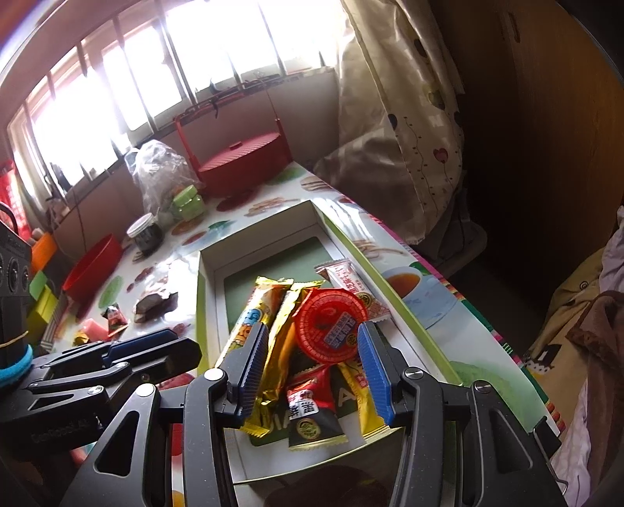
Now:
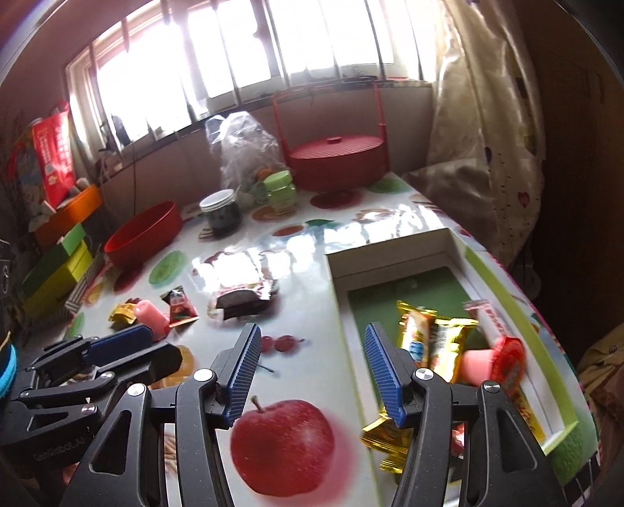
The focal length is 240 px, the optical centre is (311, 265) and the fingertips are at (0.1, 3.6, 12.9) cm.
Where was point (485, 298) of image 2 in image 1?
[346, 258]
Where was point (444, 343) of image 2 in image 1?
[281, 307]
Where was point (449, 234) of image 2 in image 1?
[313, 206]
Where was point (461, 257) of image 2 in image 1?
[325, 225]
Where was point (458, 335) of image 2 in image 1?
[296, 299]
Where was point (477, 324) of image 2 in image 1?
[321, 284]
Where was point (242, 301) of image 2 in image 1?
[154, 303]
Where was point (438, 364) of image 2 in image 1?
[274, 327]
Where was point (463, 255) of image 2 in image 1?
[325, 223]
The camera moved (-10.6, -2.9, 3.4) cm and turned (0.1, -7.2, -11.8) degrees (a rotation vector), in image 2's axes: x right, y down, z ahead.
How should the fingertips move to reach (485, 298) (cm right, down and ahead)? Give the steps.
In image 1: (346, 258)
Lens distortion: too large to triangulate
Estimated depth ≈ 18.7 cm
Right of the camera ≈ 17.0 cm
Down from the camera ≈ 3.3 cm
Offset = (right, down, depth) − fingertips = (17.0, 3.3, 18.7) − (0.1, 3.6, 12.9) = (16.9, -0.3, 5.8) cm
Would closing now pinch that exact spot? no
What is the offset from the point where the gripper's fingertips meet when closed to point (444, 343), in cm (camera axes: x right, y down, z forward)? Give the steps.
In image 1: (281, 307)
Lens distortion: too large to triangulate
Estimated depth ≈ 15.4 cm
Right of the camera ≈ 10.1 cm
Down from the camera ≈ 5.9 cm
Offset = (right, down, depth) − fingertips = (10.1, 5.9, 15.4) − (0.1, 3.6, 12.9) = (10.0, 2.3, 2.5) cm
Would closing now pinch that exact spot? no
